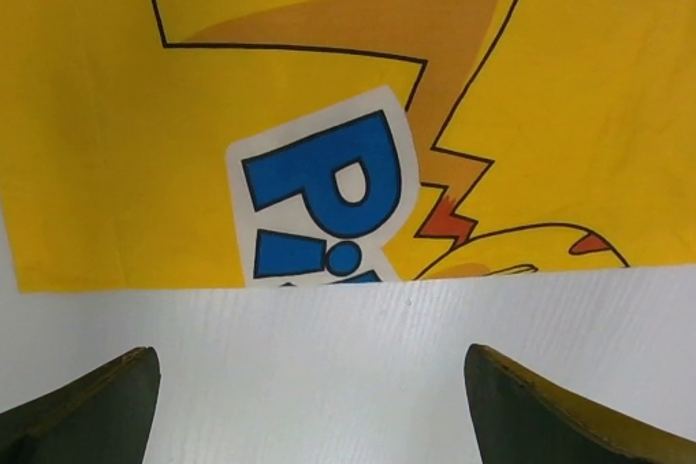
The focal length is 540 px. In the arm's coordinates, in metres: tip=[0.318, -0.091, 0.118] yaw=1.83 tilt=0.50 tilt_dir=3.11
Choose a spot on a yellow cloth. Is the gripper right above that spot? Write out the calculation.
Yellow cloth: pixel (553, 101)
Going straight down, the gripper lands at: (277, 249)
Offset right in the image ≈ 0.120 m
Offset up in the image ≈ 0.061 m
Image right, in the arm's axes = (cos(yaw), sin(yaw)) = (cos(1.83), sin(1.83)) = (-0.256, 0.967)
Image up, in the arm's axes = (-sin(yaw), cos(yaw)) = (-0.967, -0.256)
Move = offset right × image right + offset up × image up = 0.120 × (-0.256, 0.967) + 0.061 × (-0.967, -0.256) = (-0.090, 0.100) m
Target = tip + move = (0.318, -0.091) + (-0.090, 0.100) = (0.228, 0.009) m
Length of the move = √((-0.090)² + 0.100²) = 0.135 m
Lined up (within 0.02 m)? 0.135 ≥ 0.02, so no
